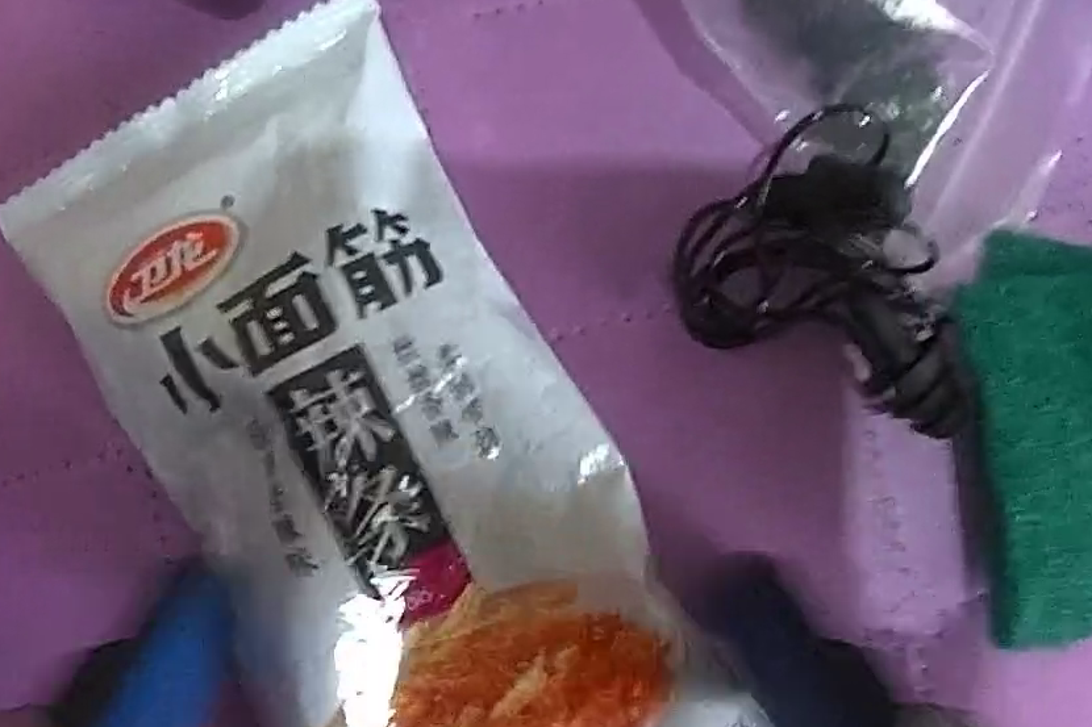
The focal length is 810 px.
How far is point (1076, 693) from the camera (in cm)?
10.0
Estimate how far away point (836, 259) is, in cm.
11.0
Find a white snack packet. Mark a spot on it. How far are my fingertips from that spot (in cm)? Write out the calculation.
Where the fingertips would meet: pixel (485, 573), depth: about 12.9 cm
White snack packet: pixel (496, 718), depth: about 10.0 cm
Ahead = object depth - fingertip depth = 10.0 - 12.9 = -2.9 cm
Right of the fingertips: about 0.1 cm
Down from the fingertips: about 1.3 cm
Distance = sqrt(ahead^2 + right^2 + down^2) = sqrt((-2.9)^2 + 0.1^2 + 1.3^2) = 3.2 cm
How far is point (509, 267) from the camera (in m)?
0.123
